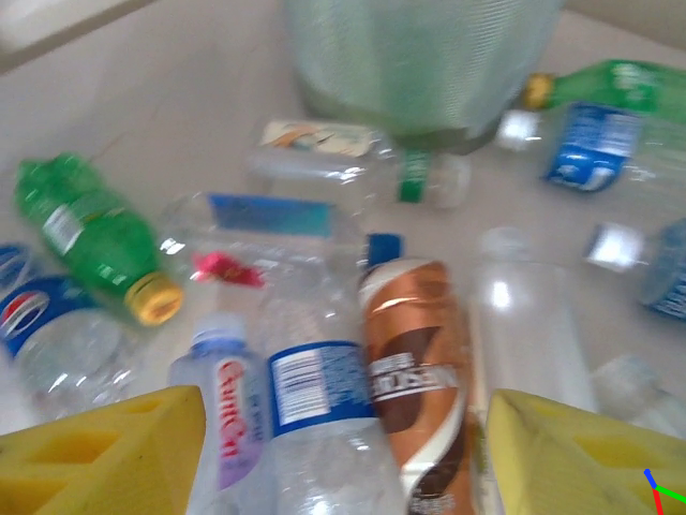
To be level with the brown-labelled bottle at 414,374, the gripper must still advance 9.5 centimeters.
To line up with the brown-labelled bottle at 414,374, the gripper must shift right.
